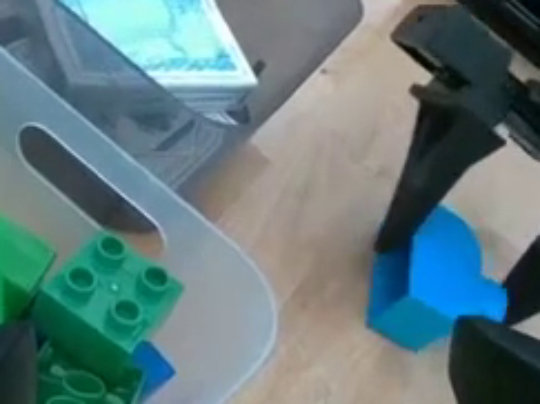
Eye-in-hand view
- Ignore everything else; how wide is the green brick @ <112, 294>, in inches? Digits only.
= 1.2
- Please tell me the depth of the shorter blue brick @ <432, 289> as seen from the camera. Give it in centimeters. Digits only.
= 30.8
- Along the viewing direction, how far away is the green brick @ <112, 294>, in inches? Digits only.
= 8.1
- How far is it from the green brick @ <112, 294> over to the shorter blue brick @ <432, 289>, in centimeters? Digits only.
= 16.3
